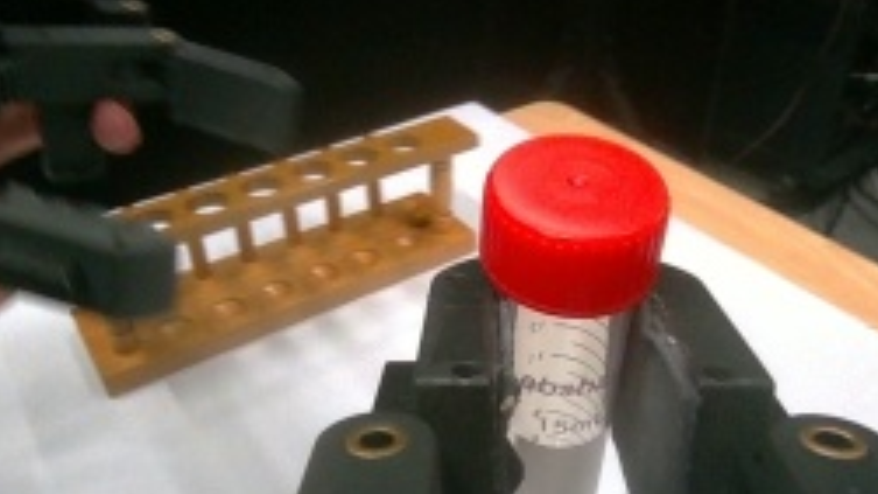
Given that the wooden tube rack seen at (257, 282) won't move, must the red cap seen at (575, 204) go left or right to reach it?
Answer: left
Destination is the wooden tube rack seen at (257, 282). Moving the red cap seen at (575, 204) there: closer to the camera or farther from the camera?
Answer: farther
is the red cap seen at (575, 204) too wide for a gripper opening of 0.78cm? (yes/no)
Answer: Yes
